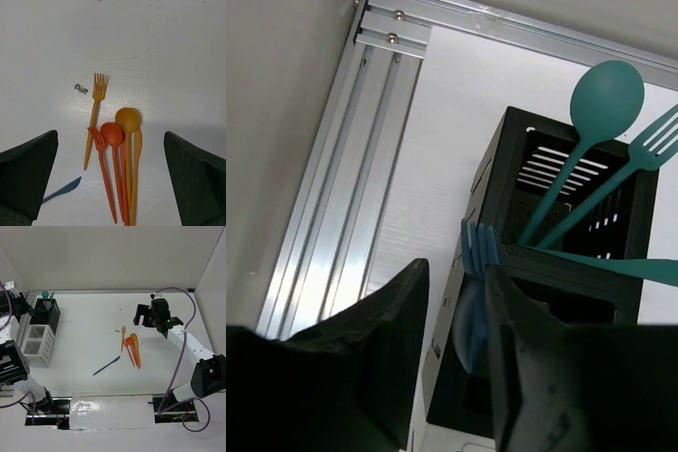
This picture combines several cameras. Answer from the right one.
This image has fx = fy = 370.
the teal spoon at pixel 607,94 horizontal side vs hand: right
side shift to align with the blue fork at pixel 476,247: right 0.9 cm
remaining stroke from the gripper tips to the teal spoon at pixel 607,94: 10.6 cm
the blue fork at pixel 476,247 depth along approach from the fingertips: 2.1 cm
